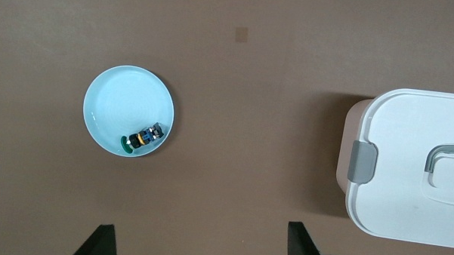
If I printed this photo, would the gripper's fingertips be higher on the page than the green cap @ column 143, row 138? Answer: no
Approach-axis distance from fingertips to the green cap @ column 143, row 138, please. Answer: 16.1 in
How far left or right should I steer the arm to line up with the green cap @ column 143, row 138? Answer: left: 5.7 in
